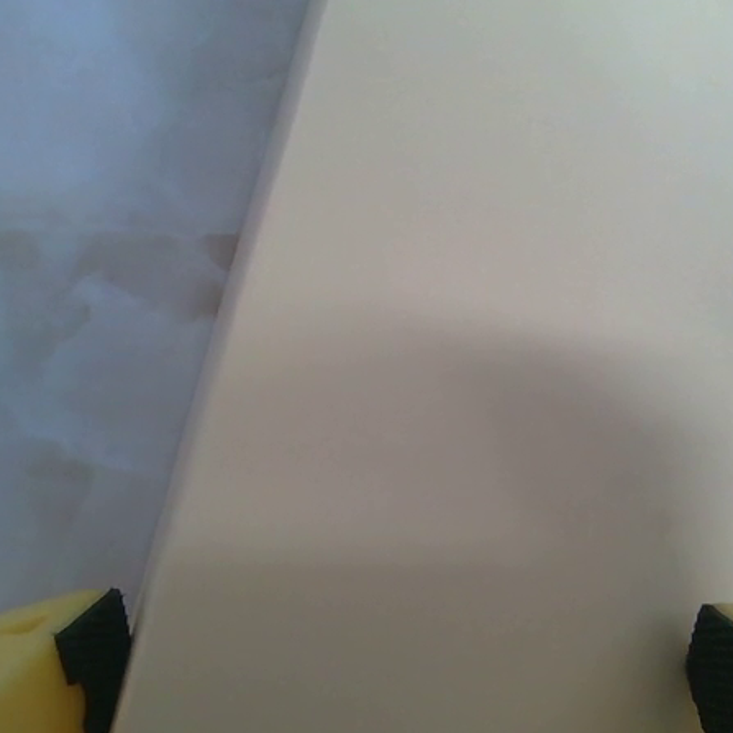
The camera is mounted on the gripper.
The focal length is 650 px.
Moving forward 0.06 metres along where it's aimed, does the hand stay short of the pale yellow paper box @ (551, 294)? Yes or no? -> No
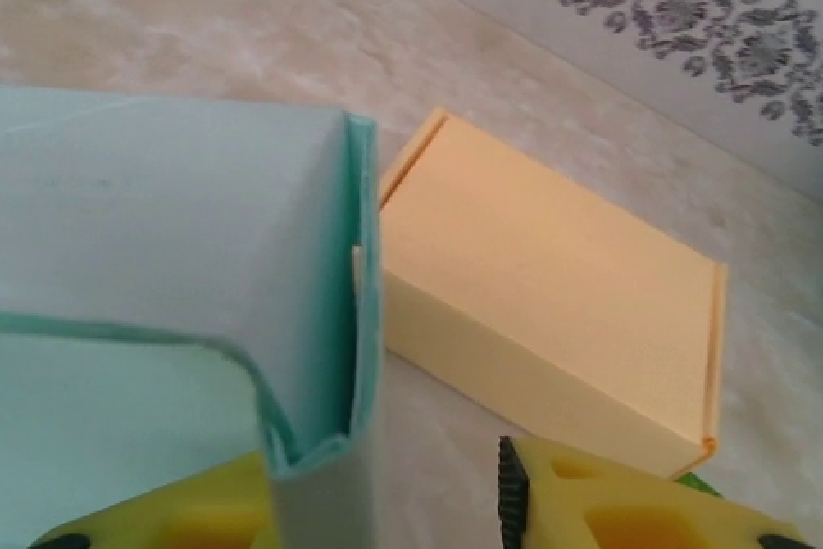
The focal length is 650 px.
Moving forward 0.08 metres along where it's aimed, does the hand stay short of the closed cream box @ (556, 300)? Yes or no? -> Yes
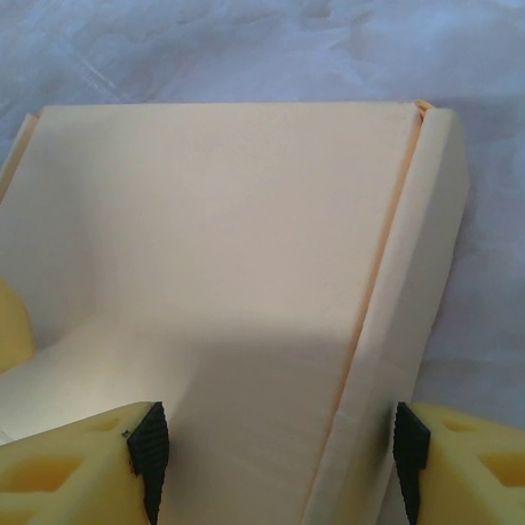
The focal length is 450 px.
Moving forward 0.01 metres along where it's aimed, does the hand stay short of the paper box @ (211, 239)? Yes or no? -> Yes
